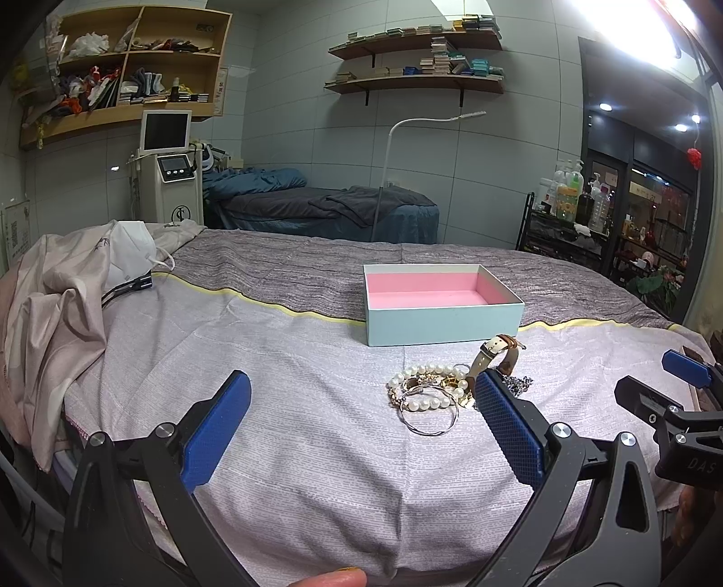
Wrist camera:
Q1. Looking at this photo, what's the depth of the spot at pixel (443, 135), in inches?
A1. 56.3 inches

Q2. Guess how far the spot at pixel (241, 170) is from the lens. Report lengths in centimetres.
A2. 222.3 centimetres

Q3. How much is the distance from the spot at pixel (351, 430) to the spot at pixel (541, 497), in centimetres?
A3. 17.9 centimetres

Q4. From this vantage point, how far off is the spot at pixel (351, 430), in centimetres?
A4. 19.9 centimetres

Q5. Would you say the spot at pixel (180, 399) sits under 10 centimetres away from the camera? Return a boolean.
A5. False

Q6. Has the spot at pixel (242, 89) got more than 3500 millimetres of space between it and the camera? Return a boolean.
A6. False

